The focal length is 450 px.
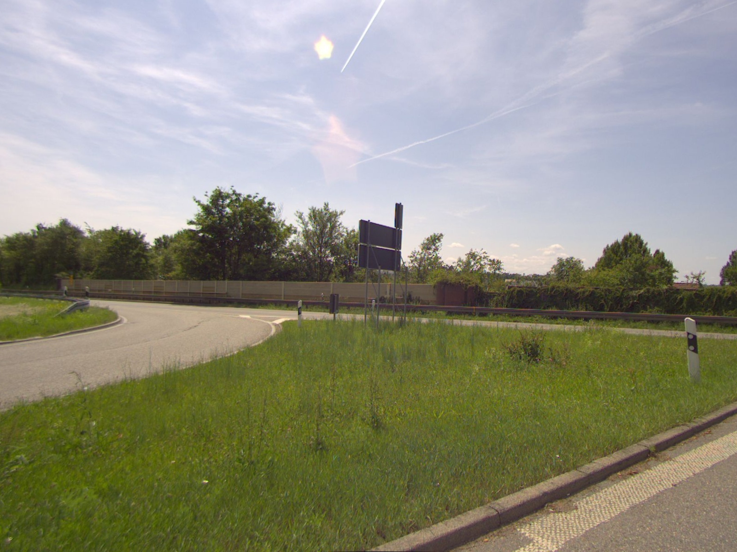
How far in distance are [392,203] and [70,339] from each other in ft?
36.2

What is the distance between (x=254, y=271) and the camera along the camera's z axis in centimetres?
4151

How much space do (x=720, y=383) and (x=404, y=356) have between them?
515cm

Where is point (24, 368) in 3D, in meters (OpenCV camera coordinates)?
(-5.91, 1.52, 7.98)

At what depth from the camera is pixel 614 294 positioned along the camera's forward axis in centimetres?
2464

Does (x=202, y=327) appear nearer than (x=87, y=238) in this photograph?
Yes

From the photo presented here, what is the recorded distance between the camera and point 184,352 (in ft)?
33.3

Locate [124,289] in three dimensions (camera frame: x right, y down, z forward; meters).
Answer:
(-26.81, 1.39, 50.86)

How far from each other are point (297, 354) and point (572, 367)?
190 inches

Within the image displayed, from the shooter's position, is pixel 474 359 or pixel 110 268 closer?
pixel 474 359

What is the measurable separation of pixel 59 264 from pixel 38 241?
16.1ft

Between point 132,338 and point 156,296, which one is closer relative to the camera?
point 132,338

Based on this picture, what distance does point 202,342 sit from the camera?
1177 cm

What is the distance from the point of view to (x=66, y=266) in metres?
64.5

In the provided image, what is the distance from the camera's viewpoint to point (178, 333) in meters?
13.6

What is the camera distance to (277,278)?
125 ft

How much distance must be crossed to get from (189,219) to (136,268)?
20864 mm

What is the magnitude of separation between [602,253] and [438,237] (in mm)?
22573

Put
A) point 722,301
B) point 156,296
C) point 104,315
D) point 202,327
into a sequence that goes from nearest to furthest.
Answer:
point 202,327
point 104,315
point 722,301
point 156,296

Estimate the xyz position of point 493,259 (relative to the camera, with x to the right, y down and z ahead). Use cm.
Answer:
(1004, -128, 3622)

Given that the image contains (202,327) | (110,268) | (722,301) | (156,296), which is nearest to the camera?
(202,327)

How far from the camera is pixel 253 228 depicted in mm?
43919

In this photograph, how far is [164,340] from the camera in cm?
1212
